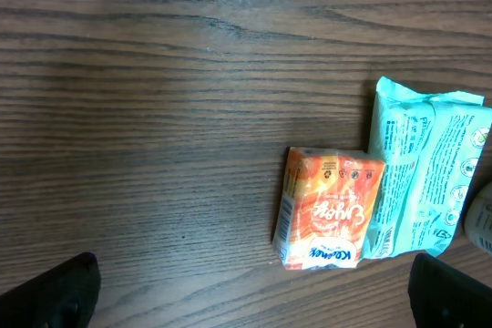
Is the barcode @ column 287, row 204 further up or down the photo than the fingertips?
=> The barcode @ column 287, row 204 is further up in the photo.
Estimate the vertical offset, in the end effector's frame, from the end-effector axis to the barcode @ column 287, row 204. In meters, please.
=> The gripper's vertical error to the barcode @ column 287, row 204, expressed in its own frame, is 0.028 m down.
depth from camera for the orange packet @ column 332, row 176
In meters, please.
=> 0.166 m from the camera.
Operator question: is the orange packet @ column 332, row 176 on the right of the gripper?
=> yep
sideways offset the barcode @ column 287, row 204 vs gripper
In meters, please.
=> Roughly 0.023 m to the right for the barcode @ column 287, row 204.
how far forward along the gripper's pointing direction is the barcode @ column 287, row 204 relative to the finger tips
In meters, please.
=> Something like 0.079 m.
